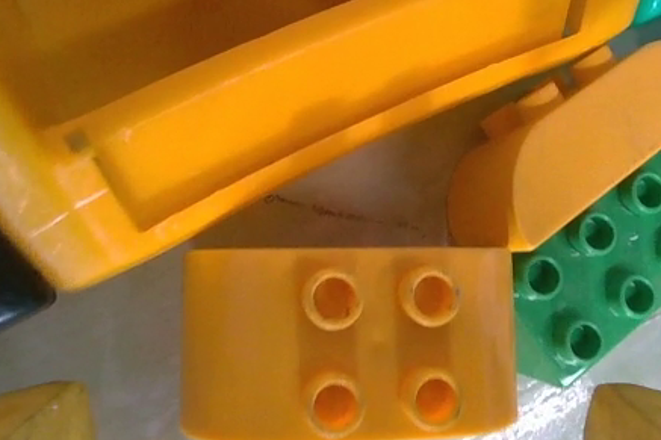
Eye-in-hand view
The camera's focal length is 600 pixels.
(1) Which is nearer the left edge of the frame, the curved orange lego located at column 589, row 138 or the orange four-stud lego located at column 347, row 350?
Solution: the orange four-stud lego
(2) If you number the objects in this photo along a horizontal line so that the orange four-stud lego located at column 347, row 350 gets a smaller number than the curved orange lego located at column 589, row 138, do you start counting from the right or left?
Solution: left
